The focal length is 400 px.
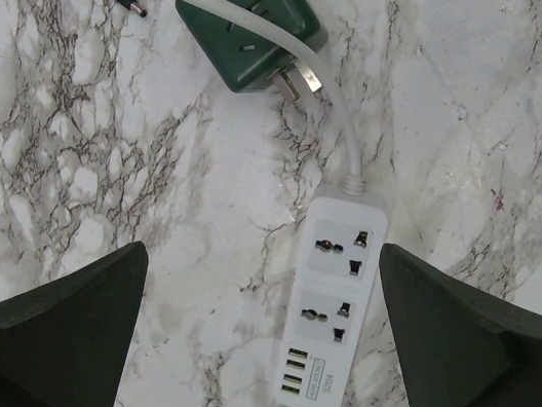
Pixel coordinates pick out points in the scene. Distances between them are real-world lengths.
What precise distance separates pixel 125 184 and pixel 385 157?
190 mm

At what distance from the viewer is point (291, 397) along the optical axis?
0.28 meters

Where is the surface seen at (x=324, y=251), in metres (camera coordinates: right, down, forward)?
(0.033, 0.029, 0.248)

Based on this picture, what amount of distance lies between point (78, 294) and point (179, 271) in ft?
0.71

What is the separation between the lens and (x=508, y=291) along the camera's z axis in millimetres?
258

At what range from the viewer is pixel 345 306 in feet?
0.84

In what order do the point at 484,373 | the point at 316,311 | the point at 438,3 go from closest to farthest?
the point at 484,373 < the point at 438,3 < the point at 316,311

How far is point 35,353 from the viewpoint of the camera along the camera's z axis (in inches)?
3.26

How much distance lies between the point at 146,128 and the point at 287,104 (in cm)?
10.4

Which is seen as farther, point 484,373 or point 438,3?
point 438,3

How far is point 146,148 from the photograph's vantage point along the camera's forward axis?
293 mm

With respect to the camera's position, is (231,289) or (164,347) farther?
(164,347)

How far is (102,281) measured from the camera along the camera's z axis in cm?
11.3

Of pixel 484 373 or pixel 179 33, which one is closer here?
pixel 484 373

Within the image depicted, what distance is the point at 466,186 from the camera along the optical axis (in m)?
0.25

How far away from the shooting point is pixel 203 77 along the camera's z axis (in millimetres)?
268

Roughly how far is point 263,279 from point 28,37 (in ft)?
0.80

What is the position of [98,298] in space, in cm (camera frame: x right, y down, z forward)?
(-4.7, 2.6, 11.0)

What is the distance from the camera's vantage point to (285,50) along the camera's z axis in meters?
0.20

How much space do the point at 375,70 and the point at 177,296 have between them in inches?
8.74

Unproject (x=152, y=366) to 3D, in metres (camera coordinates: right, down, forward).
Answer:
(-0.102, 0.140, 0.348)

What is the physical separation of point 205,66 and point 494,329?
239mm

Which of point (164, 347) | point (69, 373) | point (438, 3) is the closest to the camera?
point (69, 373)
